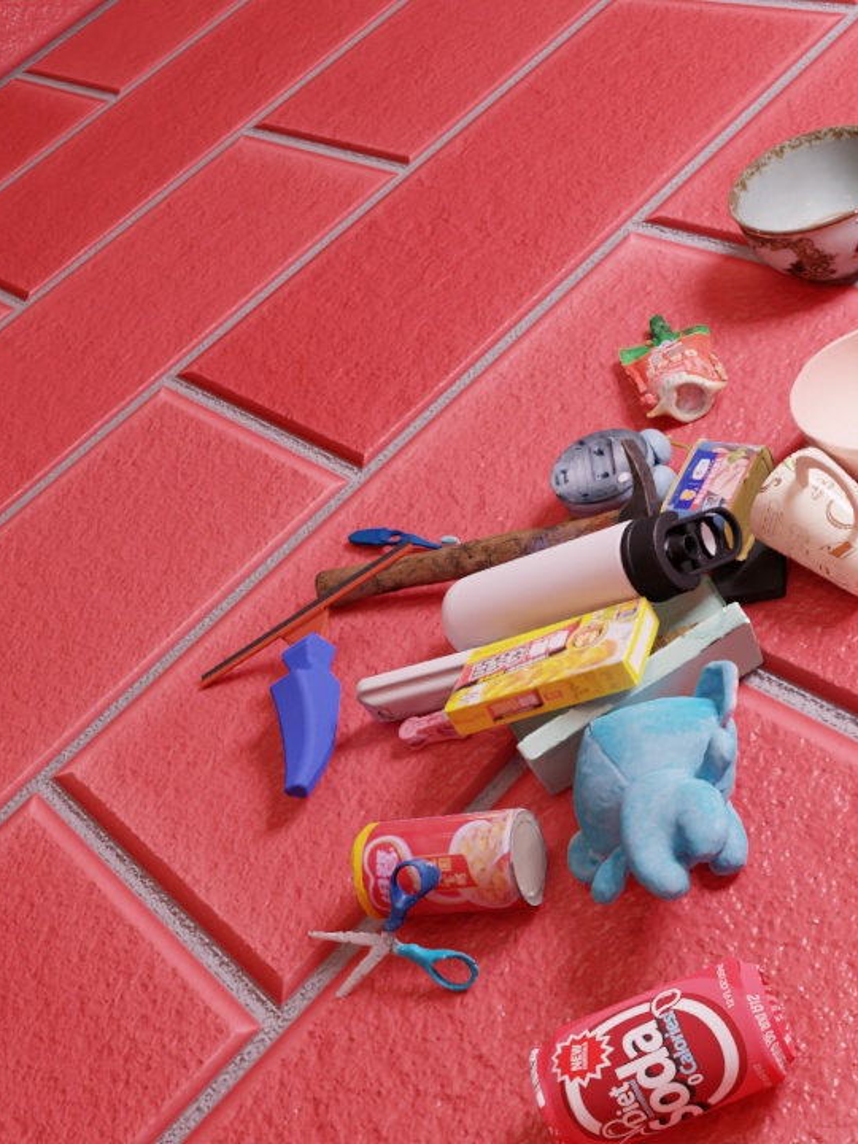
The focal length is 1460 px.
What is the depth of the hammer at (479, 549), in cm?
121.1
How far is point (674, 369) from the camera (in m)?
1.300
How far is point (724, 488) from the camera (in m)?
1.110
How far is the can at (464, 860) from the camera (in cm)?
100.4
